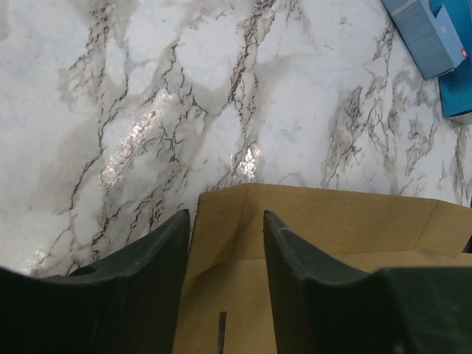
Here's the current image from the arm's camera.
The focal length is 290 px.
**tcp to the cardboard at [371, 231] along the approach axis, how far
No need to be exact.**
25mm

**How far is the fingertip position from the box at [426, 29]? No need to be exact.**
314mm

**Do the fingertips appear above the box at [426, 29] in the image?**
No

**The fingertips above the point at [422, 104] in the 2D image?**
No

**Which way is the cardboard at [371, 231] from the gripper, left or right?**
Right

